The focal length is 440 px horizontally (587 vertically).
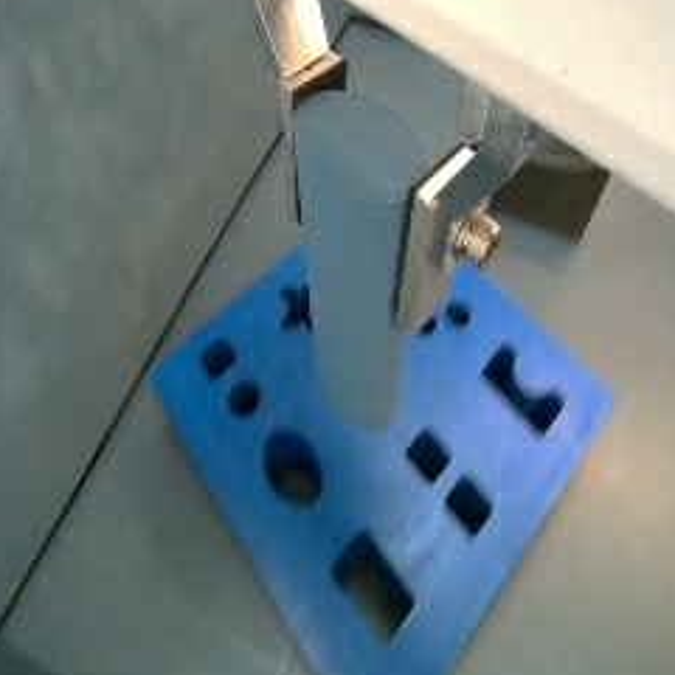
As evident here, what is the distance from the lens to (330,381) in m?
0.173

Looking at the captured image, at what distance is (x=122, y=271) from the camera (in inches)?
14.10

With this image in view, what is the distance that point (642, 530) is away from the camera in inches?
12.09

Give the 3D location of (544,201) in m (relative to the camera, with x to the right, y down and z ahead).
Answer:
(0.197, -0.098, 0.419)

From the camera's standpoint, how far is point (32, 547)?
0.967 feet

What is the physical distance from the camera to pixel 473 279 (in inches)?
13.50

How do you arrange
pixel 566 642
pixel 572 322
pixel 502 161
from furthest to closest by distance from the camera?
pixel 572 322, pixel 566 642, pixel 502 161

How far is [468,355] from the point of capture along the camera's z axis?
0.312 m

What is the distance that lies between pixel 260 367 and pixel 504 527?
0.574 ft

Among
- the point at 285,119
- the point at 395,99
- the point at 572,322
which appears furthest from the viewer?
the point at 395,99

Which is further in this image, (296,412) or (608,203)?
(608,203)

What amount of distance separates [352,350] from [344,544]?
0.444 feet

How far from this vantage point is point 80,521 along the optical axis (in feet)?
1.023

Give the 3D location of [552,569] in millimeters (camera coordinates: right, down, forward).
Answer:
(146, 118, 297)

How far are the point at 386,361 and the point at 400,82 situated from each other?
1.541 feet

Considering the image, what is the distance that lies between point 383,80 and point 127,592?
0.497 metres

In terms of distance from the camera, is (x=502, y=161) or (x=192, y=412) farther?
(x=192, y=412)

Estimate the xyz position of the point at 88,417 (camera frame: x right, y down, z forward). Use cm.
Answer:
(-18.8, 4.5, 32.8)

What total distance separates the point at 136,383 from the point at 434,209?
1.061ft

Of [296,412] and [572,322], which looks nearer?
[296,412]

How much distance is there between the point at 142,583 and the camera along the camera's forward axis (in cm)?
29.4

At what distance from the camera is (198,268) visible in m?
0.407

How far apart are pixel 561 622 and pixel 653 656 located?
0.055m
